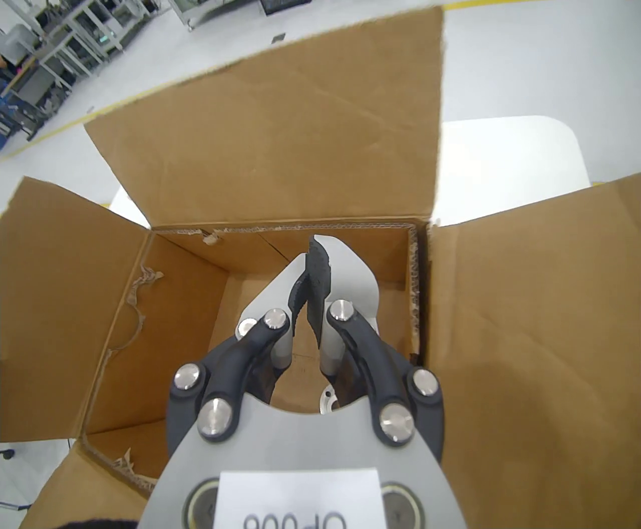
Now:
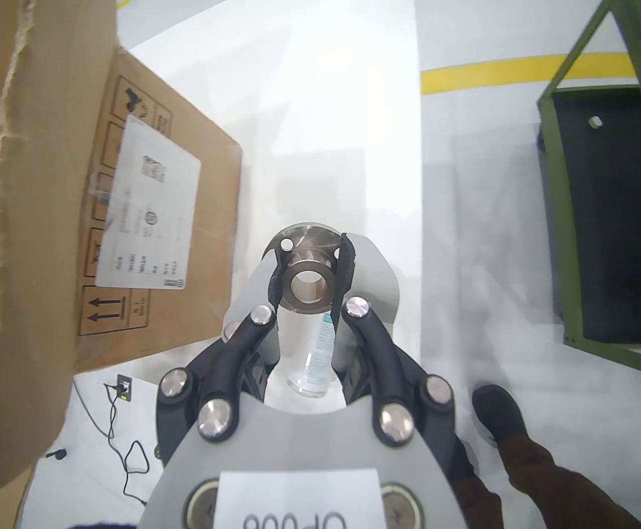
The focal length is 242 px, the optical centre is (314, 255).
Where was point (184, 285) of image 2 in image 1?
hidden
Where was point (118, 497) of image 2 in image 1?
out of view
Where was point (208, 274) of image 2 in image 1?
hidden
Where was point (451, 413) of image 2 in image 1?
on the gripper
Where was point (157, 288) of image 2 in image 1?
hidden
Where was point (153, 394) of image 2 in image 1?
hidden
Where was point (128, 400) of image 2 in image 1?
hidden
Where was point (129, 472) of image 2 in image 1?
out of view
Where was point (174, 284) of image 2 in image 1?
hidden
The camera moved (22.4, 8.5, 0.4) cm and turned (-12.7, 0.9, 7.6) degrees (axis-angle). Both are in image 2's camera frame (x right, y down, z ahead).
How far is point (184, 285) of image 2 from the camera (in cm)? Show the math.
In image 1: hidden, so can't triangulate
Depth ~ 22.0 cm
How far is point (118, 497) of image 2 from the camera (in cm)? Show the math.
In image 1: out of view, so can't triangulate
Depth ~ 110.1 cm
